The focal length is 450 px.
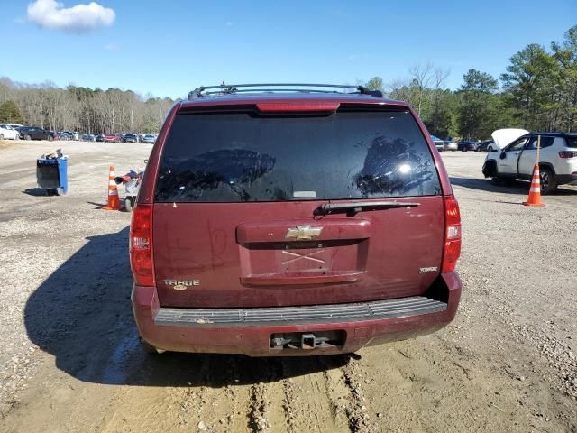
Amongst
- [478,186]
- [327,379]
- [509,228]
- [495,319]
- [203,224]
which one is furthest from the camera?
[478,186]

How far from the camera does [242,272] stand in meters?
2.75

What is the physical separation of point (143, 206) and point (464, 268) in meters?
4.74

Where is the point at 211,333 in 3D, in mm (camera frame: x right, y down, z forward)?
(-463, 701, 2686)

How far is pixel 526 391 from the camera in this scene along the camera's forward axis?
3166mm

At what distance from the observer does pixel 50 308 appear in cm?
457

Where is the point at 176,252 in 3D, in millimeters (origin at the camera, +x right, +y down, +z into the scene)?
(-682, 216, 2719)

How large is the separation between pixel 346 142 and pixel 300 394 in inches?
69.1

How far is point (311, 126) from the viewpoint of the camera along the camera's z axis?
9.46 ft

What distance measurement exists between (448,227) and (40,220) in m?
8.54

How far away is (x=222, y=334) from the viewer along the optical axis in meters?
2.68

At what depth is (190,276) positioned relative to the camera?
2.75 meters

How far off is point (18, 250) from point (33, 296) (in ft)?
7.37

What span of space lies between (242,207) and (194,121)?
659 mm

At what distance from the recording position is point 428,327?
2936 millimetres

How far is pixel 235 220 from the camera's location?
2.70m

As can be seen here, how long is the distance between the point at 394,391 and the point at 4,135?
170 feet

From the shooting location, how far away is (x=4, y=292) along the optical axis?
498 centimetres

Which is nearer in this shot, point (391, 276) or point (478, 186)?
point (391, 276)

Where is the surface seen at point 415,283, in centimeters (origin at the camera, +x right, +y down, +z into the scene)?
(85, 45, 301)

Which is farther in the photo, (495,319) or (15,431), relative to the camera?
(495,319)

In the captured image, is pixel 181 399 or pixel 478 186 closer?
pixel 181 399

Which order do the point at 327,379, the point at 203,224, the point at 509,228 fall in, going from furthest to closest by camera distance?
the point at 509,228
the point at 327,379
the point at 203,224
